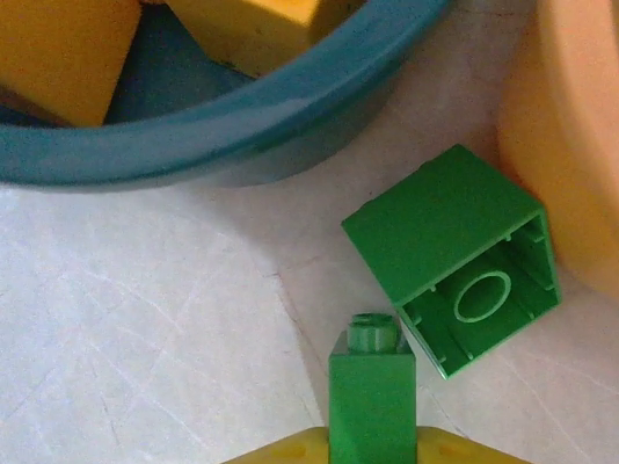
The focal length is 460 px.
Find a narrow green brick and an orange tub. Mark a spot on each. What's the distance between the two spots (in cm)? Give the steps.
Narrow green brick: at (371, 396), depth ≈ 7.8 cm
Orange tub: at (580, 222), depth ≈ 6.7 cm
Difference in the image plane ≈ 4.2 cm
Depth difference = 7.8 - 6.7 = 1.1 cm
Straight-line distance = sqrt(difference in the image plane^2 + depth difference^2) = sqrt(4.2^2 + 1.1^2) = 4.3 cm
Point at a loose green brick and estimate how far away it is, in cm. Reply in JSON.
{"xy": [446, 248], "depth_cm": 8.4}
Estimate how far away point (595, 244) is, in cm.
6.7
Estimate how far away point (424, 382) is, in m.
0.112
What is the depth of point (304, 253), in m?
0.111
